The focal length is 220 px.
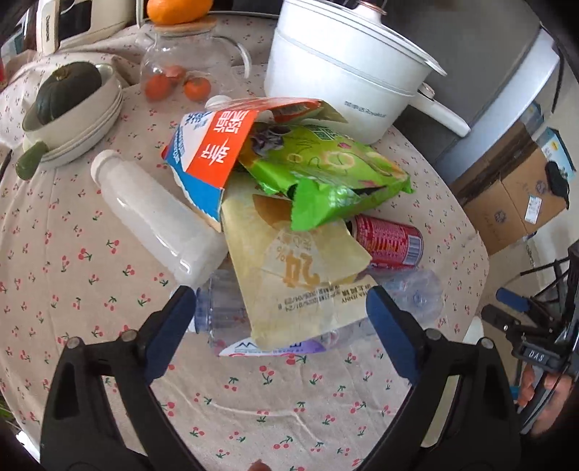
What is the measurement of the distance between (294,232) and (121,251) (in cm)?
15.5

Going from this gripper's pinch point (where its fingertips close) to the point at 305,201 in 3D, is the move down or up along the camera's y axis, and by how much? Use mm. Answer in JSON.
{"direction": "up", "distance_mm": 48}

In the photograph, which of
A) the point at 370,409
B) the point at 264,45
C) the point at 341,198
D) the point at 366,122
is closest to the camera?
the point at 341,198

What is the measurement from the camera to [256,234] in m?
0.129

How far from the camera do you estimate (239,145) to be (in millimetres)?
126

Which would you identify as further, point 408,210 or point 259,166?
point 408,210

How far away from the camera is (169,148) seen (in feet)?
0.649

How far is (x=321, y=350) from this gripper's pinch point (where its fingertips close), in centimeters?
5.7

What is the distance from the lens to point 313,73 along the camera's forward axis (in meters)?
0.205

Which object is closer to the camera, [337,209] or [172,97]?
[337,209]

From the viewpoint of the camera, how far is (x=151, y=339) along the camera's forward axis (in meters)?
0.064

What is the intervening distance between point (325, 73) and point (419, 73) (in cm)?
11.6

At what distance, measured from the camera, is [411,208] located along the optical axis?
11.06 inches

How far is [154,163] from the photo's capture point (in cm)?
21.2

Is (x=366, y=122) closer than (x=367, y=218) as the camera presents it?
No

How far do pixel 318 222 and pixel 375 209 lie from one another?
0.610 ft

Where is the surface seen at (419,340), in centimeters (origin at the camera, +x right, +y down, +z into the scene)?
(5.1, 4.1, 6.2)

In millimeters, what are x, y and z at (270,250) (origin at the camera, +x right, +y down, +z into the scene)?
(-6, 13, 127)

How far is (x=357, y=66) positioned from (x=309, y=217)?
19.1 centimetres

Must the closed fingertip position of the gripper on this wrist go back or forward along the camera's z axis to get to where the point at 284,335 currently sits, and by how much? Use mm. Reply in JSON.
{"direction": "back", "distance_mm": 21}

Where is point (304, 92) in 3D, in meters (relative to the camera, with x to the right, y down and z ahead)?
(0.029, -0.163, 0.231)

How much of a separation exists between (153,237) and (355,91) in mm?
246

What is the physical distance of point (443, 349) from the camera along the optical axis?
0.178ft

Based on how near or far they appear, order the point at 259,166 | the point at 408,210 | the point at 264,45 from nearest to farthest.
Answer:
the point at 259,166
the point at 408,210
the point at 264,45

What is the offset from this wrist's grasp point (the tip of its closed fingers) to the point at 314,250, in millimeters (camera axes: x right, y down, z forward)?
(22, -21, 9)

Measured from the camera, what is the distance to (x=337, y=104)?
22.7cm

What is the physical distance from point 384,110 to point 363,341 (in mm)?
265
